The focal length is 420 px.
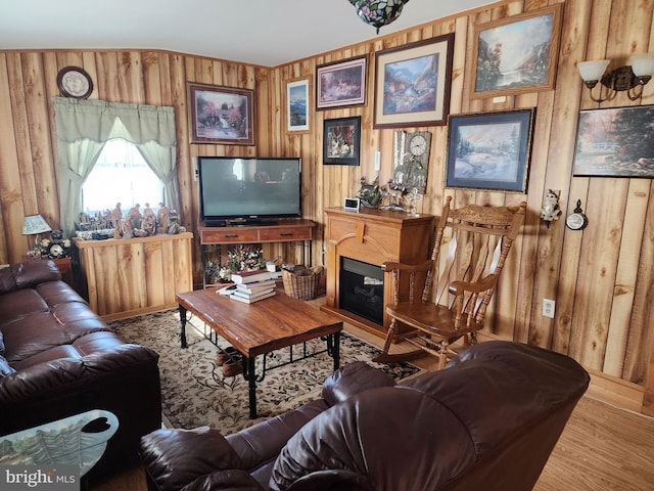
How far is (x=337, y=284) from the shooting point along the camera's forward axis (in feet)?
13.1

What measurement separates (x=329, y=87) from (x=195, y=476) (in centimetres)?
401

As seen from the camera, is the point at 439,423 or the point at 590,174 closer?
the point at 439,423

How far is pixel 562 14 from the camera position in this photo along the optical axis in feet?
8.55

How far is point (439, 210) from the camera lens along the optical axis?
11.3 ft

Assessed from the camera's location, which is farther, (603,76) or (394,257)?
(394,257)

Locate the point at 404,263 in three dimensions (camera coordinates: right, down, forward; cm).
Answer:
(61, 14, 332)

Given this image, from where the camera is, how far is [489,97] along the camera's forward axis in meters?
3.02

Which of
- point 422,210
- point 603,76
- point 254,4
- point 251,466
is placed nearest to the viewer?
point 251,466

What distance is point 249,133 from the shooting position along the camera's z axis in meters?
5.04

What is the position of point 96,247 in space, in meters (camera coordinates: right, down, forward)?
(-2.02, 0.01, 3.66)

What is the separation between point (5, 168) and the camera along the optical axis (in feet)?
12.1

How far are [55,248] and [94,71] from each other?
173 cm

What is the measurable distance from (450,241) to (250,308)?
1658 millimetres

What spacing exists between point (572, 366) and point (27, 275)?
3.68 meters

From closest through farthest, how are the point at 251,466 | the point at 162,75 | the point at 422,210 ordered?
the point at 251,466 → the point at 422,210 → the point at 162,75

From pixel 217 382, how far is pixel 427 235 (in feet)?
6.47

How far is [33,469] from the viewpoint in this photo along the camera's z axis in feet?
4.28

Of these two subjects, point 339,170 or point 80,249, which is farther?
point 339,170

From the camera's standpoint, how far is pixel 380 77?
380 cm

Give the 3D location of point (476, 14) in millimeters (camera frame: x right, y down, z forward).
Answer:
(1084, -1668, 3023)

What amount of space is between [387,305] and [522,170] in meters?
1.36

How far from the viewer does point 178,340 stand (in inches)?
131
